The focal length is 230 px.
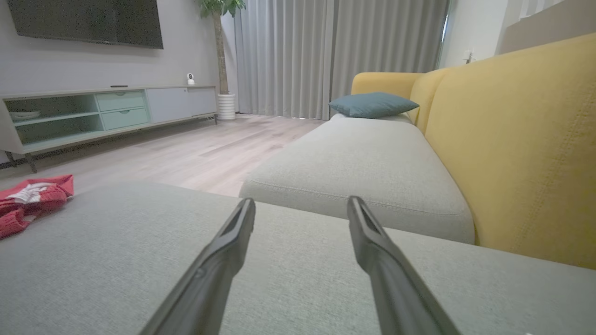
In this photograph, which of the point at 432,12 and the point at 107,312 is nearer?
the point at 107,312

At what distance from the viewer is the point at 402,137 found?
95.0 cm

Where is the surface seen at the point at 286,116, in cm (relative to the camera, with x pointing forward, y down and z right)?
(385.3, -117.5, -20.1)

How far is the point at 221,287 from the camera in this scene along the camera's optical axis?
0.235ft

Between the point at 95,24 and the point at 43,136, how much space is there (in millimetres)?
1061

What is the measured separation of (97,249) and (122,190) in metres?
0.21

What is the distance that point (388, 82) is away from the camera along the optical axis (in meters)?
2.43

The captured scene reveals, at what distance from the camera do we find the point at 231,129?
2789 mm

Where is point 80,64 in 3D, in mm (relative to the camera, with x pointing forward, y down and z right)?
(1854, -1033, -1848)

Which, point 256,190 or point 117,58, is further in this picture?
point 117,58

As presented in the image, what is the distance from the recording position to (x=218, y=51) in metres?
3.12

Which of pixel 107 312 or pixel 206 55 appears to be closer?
pixel 107 312

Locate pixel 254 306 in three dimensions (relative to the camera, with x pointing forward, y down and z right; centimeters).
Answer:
(20.2, 10.7, -3.9)

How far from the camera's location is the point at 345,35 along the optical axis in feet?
10.33

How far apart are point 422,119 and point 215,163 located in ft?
4.70

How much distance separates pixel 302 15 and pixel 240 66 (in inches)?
49.25

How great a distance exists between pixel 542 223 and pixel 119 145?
270.8 centimetres

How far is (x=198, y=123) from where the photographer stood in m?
3.10

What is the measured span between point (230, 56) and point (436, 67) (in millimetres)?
2967

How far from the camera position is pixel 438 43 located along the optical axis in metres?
2.82

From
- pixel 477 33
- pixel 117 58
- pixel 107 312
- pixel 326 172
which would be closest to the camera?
pixel 107 312

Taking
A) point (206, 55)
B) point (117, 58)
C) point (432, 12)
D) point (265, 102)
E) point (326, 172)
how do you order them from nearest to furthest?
point (326, 172) < point (117, 58) < point (432, 12) < point (206, 55) < point (265, 102)

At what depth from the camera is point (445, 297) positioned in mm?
215
